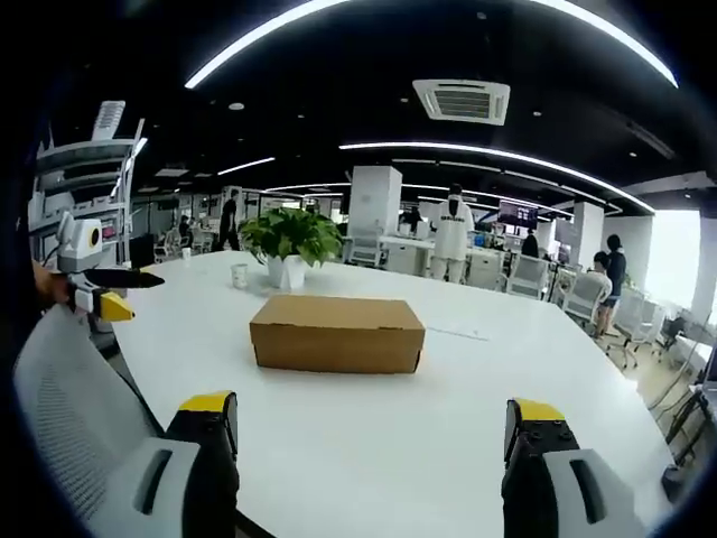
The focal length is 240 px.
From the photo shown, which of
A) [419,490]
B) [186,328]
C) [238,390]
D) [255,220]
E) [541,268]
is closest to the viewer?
[419,490]

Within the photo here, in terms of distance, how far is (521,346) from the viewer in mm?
515

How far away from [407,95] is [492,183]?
435.3cm

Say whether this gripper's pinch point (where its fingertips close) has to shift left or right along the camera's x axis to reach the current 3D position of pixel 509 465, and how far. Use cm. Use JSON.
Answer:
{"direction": "right", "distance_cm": 4.5}

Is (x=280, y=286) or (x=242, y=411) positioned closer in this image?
(x=242, y=411)

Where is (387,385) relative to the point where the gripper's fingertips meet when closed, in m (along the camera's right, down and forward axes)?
(0.017, 0.107, 0.249)

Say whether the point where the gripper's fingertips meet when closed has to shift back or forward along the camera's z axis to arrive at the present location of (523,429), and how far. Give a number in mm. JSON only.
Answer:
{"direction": "back", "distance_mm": 57}

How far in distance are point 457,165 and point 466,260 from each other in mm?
3134

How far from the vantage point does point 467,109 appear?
192.4cm

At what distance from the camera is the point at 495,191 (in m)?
5.491

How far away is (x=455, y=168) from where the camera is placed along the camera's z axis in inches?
204.06

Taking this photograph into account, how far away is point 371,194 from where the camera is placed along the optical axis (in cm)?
554.8

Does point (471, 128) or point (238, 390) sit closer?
point (238, 390)

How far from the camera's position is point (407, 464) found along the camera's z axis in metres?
0.221

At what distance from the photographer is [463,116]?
2118 millimetres

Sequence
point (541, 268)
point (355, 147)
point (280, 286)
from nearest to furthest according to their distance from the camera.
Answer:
1. point (280, 286)
2. point (541, 268)
3. point (355, 147)

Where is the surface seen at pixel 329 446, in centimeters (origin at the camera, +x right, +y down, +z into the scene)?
(-4.9, 19.4, 24.2)

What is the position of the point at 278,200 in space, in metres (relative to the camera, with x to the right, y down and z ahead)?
(-2.534, -2.460, 5.866)

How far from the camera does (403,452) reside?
241 mm

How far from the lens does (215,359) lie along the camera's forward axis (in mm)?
374

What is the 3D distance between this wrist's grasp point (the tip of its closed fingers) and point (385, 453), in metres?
0.184

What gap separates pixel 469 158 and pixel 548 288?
3.284 meters

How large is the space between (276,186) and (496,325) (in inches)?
257.59

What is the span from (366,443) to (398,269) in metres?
3.274

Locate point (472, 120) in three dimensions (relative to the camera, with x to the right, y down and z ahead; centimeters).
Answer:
(125.5, -207.5, 216.6)

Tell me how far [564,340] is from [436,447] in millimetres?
602
